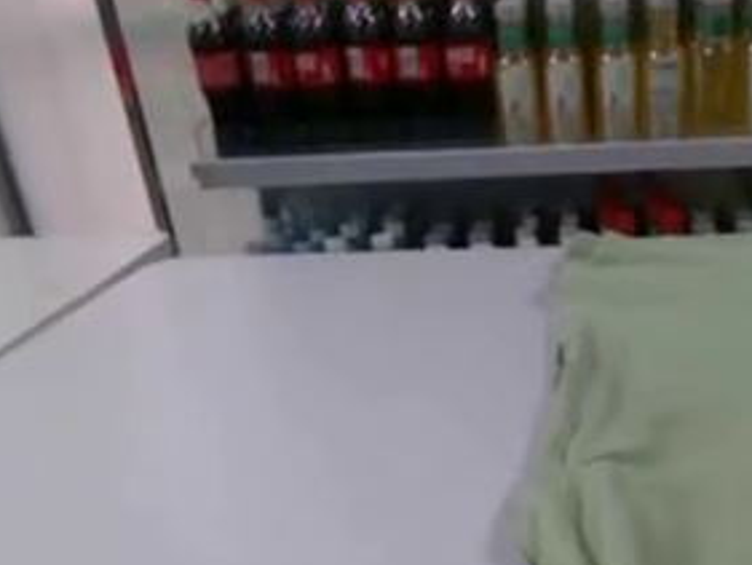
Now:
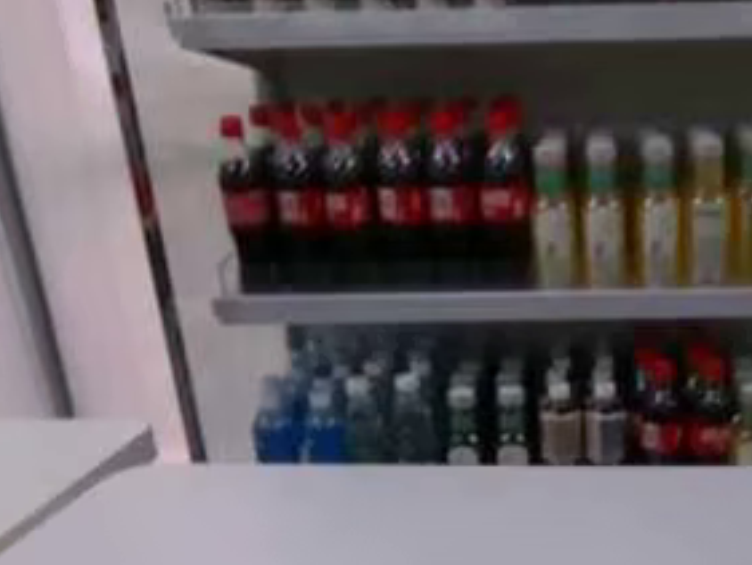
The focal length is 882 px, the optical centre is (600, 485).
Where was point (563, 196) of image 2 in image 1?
[524, 52]
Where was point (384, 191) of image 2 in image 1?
[351, 50]
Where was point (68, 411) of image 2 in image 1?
hidden
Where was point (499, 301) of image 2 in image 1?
[467, 158]
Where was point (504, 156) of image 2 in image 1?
[466, 13]
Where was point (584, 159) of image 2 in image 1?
[544, 14]
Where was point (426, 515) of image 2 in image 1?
[418, 280]
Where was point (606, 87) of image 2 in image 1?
out of view
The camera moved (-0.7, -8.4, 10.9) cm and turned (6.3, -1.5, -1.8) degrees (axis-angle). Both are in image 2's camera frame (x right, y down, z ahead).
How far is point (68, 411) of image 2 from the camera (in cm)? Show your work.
Same point in image 1: hidden, so can't triangulate
Estimated depth ≈ 199.4 cm
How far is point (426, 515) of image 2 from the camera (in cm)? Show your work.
Same point in image 1: (418, 280)
Lens distortion: small
Without the rotation = (418, 280) rotated by (-6.3, 1.5, 1.8) degrees = (450, 376)
Parallax in y = 376 - 515 = -139 px
Pixels from centre = 376 - 485 = -109 px
Depth = (focal length · move down - pixels from centre · move ahead) / parallax = (882 · (-8.4) - (-109) · 10.9) / (-139) = (-7408.8 - (-1188.1)) / (-139) = -6220.7 / (-139) = 44.8 cm
